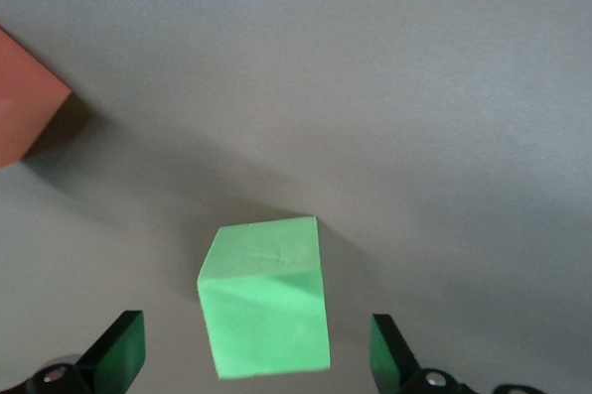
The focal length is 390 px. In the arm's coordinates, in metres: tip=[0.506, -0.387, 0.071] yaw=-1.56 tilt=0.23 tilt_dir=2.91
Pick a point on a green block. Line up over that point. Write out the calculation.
Green block: at (260, 281)
Going straight down, the gripper lands at: (260, 316)
Offset right in the picture ≈ 0.000 m
Offset up in the picture ≈ 0.018 m
Picture right, in the arm's axes = (cos(yaw), sin(yaw)) = (cos(-1.56), sin(-1.56)) = (0.011, -1.000)
Picture up, in the arm's axes = (-sin(yaw), cos(yaw)) = (1.000, 0.011)
Move = offset right * picture right + offset up * picture up = 0.000 * (0.011, -1.000) + 0.018 * (1.000, 0.011) = (0.018, 0.000) m
New position = tip + move = (0.506, -0.387) + (0.018, 0.000) = (0.524, -0.387) m
Distance to move = sqrt(0.018^2 + 0.000^2) = 0.018 m
Lined up to begin with (within 0.02 m)? 0.018 < 0.02, so yes
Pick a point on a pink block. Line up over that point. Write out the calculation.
Pink block: at (11, 95)
Going straight down, the gripper lands at: (260, 316)
Offset right in the picture ≈ -0.111 m
Offset up in the picture ≈ 0.099 m
Picture right, in the arm's axes = (cos(yaw), sin(yaw)) = (cos(-1.56), sin(-1.56)) = (0.011, -1.000)
Picture up, in the arm's axes = (-sin(yaw), cos(yaw)) = (1.000, 0.011)
Move = offset right * picture right + offset up * picture up = -0.111 * (0.011, -1.000) + 0.099 * (1.000, 0.011) = (0.098, 0.112) m
New position = tip + move = (0.506, -0.387) + (0.098, 0.112) = (0.604, -0.275) m
Distance to move = sqrt(0.098^2 + 0.112^2) = 0.149 m
Lined up to begin with (within 0.02 m)? 0.149 >= 0.02, so no
